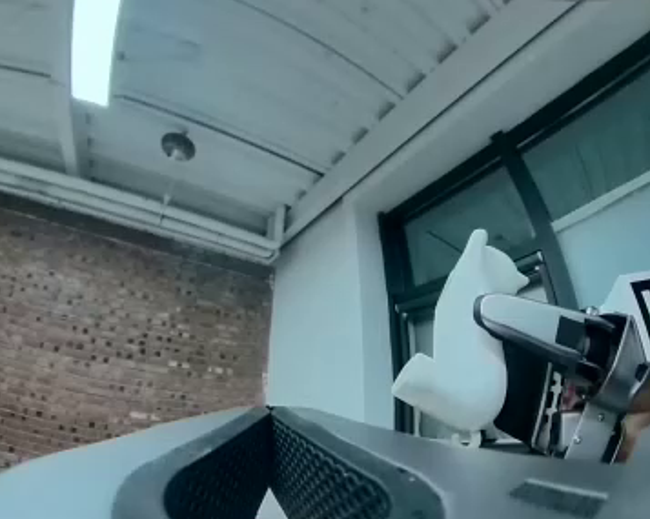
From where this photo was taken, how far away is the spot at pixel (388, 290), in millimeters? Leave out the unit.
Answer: 1739
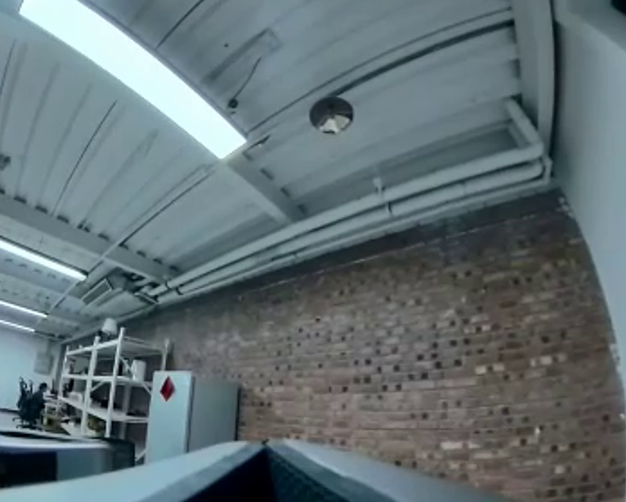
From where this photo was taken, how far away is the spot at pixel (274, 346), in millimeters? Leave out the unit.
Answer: 2075
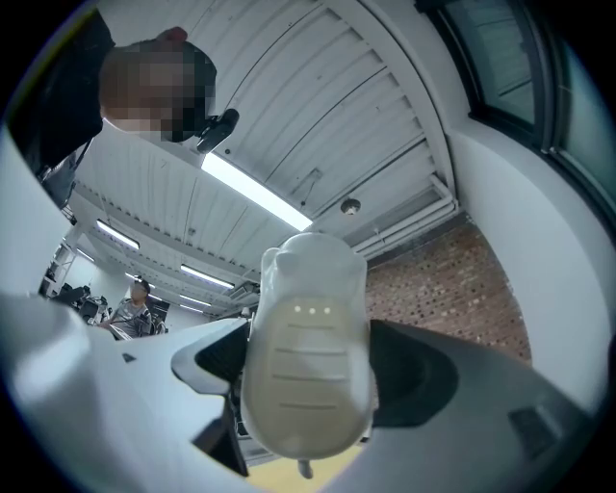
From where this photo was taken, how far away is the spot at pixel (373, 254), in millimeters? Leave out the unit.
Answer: 1962
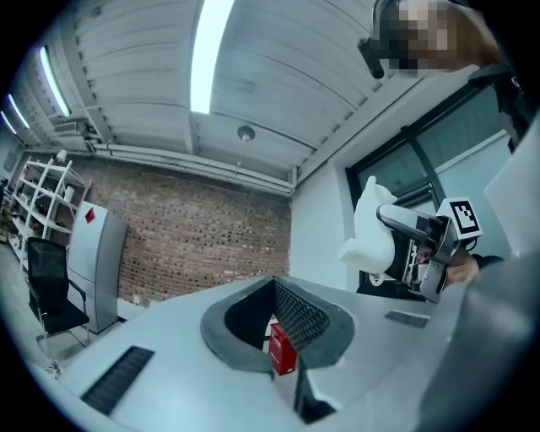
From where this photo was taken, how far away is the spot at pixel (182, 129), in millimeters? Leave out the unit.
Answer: 1419
